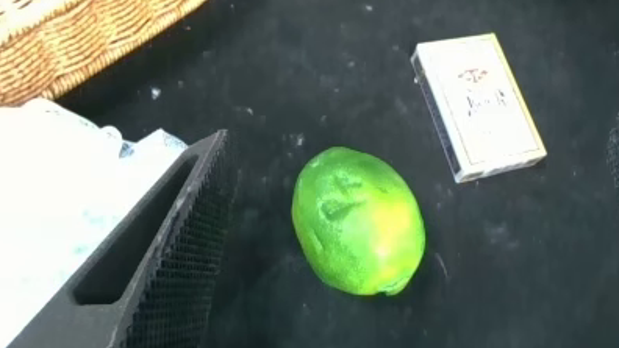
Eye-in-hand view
Teleop here, how wide is the green fruit at pixel (355, 223) so I can set the jaws (cm)?

My estimate is 6.6 cm.

Guess how far the green fruit at pixel (355, 223) is from the lens. (in cm)

Around 24.1 cm.

